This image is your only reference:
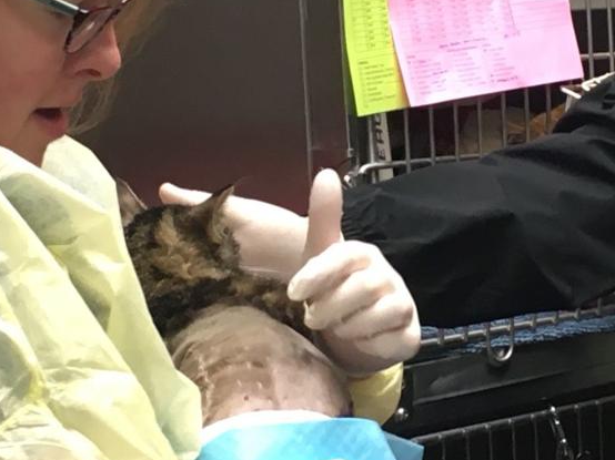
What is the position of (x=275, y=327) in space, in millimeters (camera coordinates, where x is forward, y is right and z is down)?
(1055, -25, 79)

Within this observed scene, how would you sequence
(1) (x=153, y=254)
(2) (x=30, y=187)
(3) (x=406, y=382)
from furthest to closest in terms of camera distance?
(3) (x=406, y=382) → (1) (x=153, y=254) → (2) (x=30, y=187)

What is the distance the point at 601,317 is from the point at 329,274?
57cm

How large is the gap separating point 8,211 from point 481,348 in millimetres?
753

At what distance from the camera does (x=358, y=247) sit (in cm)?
109

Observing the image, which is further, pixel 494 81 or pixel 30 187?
pixel 494 81

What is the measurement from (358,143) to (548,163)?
207 millimetres

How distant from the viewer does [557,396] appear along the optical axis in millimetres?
1470

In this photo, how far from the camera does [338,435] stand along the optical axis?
93 cm

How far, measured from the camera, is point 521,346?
1.42 meters

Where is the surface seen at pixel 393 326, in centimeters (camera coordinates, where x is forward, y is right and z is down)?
(110, 7, 8)

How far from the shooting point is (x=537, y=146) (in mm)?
1365

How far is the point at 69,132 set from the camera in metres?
1.09

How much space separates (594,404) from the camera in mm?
1520

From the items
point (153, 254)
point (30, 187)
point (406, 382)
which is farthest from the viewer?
point (406, 382)

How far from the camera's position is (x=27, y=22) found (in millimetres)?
793

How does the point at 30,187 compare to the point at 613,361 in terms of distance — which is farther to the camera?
the point at 613,361

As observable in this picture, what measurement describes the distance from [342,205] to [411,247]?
89 millimetres

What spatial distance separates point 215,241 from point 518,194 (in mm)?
353

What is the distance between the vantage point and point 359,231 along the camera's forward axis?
1.25m

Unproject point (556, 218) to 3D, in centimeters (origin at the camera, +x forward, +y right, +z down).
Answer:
(132, 26, -1)

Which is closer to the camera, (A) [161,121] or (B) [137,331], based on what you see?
(B) [137,331]

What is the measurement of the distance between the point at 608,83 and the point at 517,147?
5.7 inches
